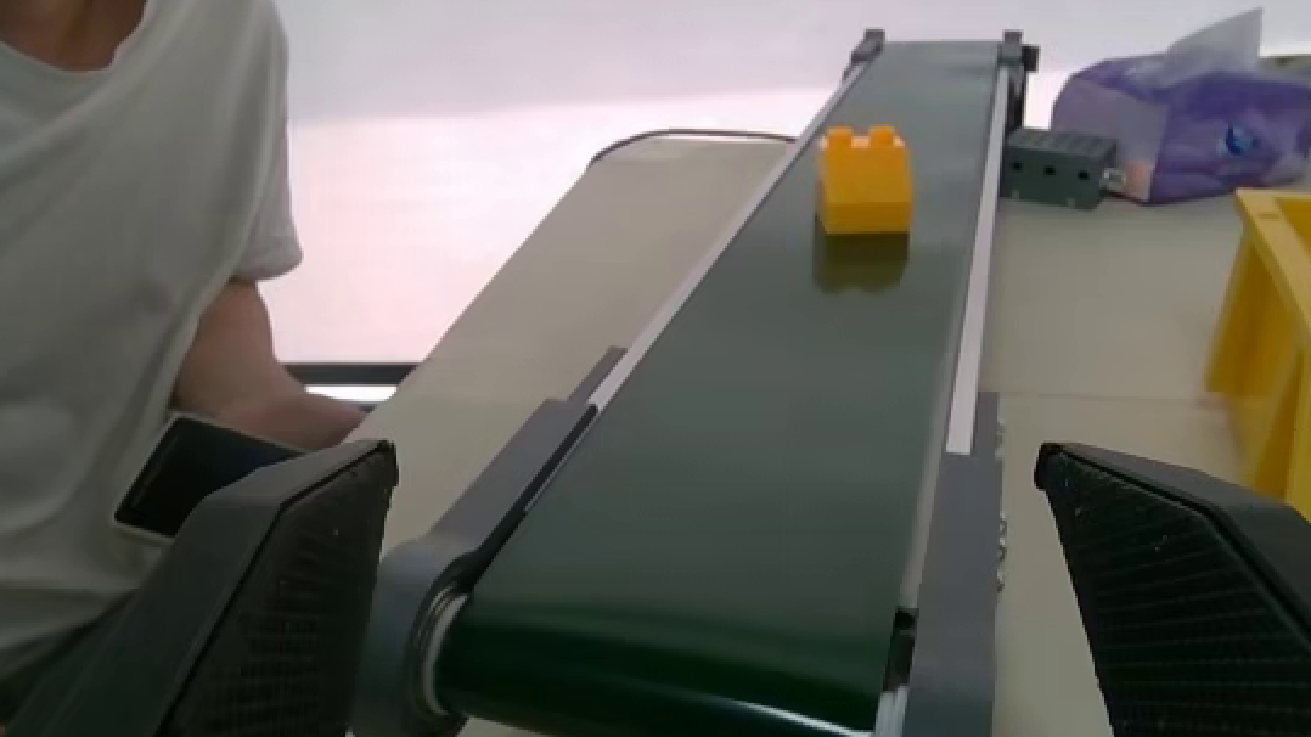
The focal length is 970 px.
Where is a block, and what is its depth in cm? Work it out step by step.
Pixel: (867, 181)
Edges: (819, 182), (912, 179)
Span in the image = sqrt((912 - 819)^2 + (182 - 179)^2) = 93 px
True span: about 3.2 cm
Depth = focal length * true span / span in the image = 970 * 3.2 / 93 = 33.4 cm
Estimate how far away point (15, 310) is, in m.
0.494
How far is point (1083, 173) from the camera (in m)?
0.560
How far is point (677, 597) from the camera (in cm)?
17.8
